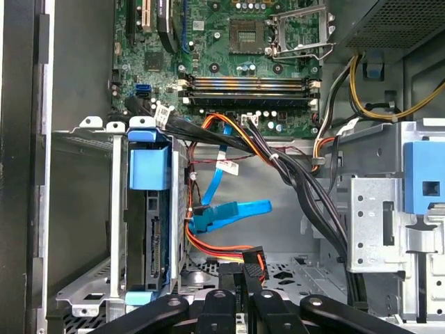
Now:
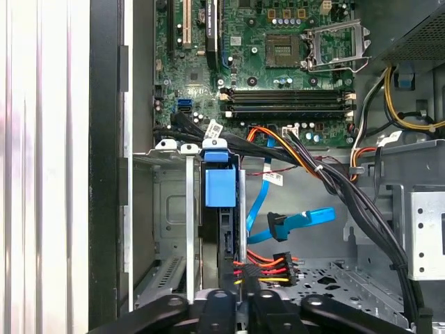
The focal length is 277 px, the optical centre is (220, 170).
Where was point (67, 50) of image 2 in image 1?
hidden
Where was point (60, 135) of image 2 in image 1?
hidden
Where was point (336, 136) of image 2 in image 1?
[301, 126]
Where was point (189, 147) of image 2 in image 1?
[115, 126]
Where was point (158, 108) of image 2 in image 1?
[114, 93]
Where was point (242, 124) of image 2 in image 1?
[201, 111]
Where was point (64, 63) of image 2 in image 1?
hidden
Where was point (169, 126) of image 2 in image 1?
[125, 112]
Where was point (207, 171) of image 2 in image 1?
[132, 151]
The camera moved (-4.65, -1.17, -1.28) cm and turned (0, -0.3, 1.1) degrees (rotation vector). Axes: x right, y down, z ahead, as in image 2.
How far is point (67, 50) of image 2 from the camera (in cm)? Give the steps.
Match in image 1: hidden, so can't triangulate
Depth by eye ≈ 36.0 cm
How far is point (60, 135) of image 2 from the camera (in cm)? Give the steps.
Match in image 1: hidden, so can't triangulate
Depth by eye ≈ 35.6 cm
